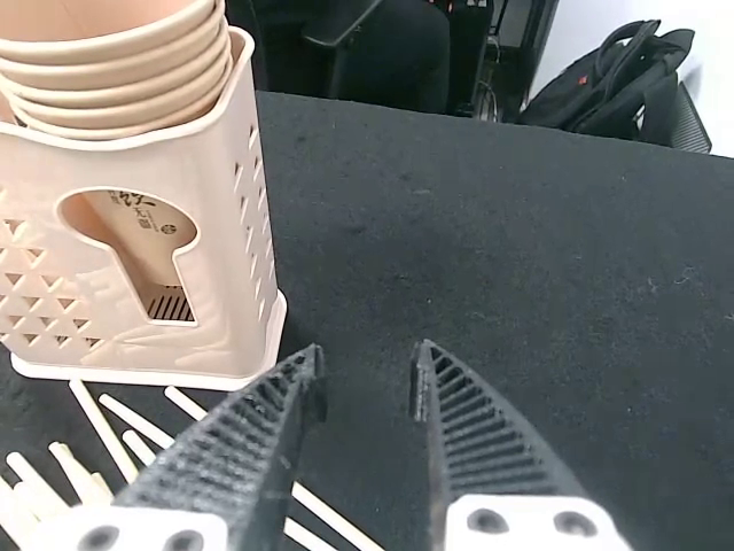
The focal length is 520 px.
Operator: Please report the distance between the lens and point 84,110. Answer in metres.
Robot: 0.146
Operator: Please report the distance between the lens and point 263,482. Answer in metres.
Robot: 0.088
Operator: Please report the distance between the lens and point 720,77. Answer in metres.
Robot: 0.774
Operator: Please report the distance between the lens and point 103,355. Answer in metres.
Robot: 0.251
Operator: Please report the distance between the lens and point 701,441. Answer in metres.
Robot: 0.251
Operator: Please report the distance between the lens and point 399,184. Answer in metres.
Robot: 0.362
